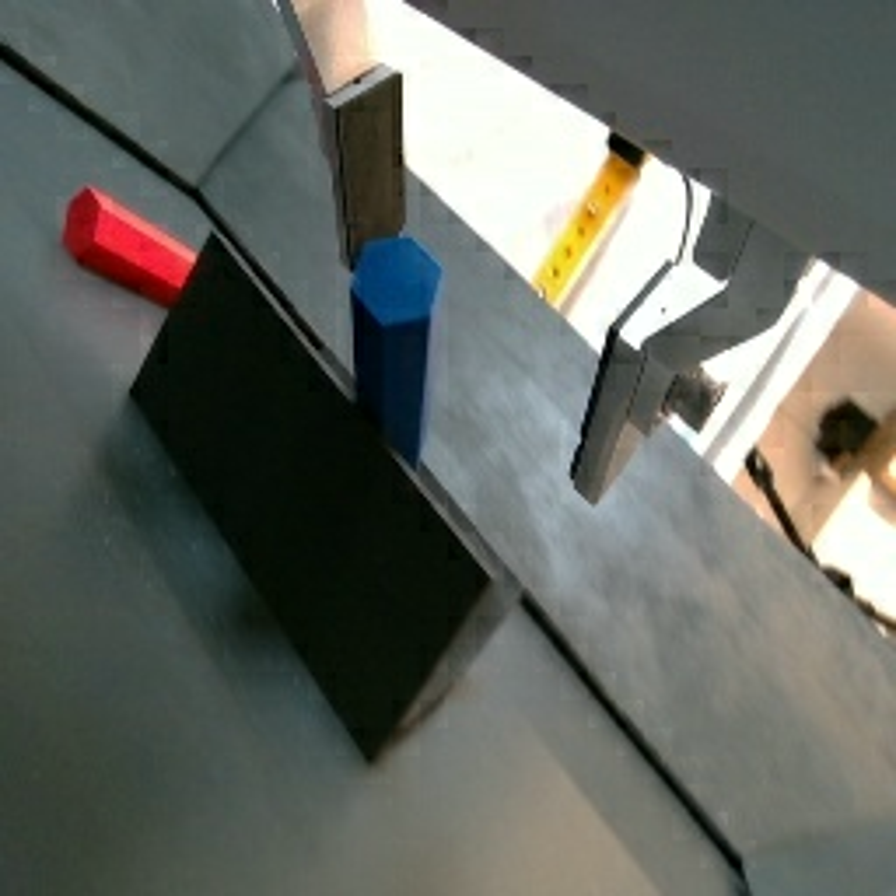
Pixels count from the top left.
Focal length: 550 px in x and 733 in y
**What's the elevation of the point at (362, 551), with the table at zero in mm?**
~29 mm.

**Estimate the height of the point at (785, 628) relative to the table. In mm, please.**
~102 mm.

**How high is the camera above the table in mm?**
~78 mm.

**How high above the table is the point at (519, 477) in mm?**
~44 mm.

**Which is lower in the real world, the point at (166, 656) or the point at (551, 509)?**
The point at (166, 656).

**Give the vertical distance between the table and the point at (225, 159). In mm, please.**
~37 mm.

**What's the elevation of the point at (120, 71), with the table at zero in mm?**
~34 mm.

